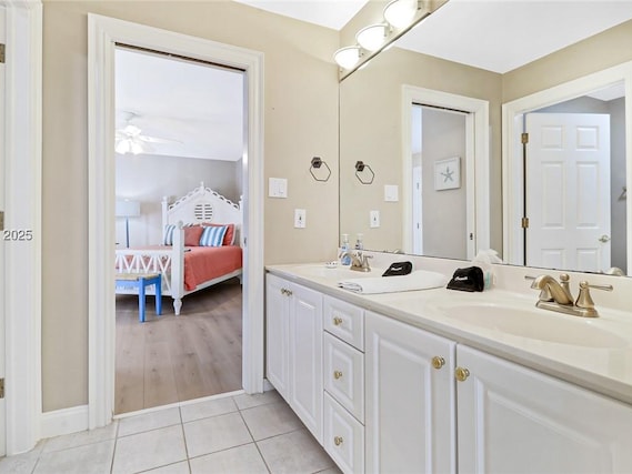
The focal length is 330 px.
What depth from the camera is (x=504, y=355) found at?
680 millimetres

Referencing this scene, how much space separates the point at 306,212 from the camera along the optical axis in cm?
210

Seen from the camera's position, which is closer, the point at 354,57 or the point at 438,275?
the point at 438,275

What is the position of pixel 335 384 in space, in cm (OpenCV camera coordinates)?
(7, 56, 125)

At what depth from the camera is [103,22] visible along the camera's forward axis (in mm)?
1562

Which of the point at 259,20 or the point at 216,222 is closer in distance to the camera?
the point at 259,20

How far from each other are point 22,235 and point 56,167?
0.36 m

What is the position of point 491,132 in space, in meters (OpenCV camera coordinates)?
(0.69, -0.41, 1.32)

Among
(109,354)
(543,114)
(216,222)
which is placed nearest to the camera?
(543,114)

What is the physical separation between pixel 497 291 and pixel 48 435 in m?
2.09

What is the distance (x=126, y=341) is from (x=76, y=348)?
55.0 inches

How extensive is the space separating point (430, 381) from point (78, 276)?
1634mm

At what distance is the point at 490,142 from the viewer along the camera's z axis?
133 cm

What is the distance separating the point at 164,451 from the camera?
1421 millimetres

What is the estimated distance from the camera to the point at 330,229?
219 cm

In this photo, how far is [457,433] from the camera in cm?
77

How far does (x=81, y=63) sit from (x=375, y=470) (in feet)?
7.00

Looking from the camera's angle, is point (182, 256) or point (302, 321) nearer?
point (302, 321)

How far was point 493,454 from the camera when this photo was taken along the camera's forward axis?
70cm

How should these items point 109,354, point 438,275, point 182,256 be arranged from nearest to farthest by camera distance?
point 438,275, point 109,354, point 182,256

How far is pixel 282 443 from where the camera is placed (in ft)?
4.91

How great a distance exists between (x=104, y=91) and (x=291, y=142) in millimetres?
1022

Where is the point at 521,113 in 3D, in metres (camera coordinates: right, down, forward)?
(0.73, -0.44, 1.20)
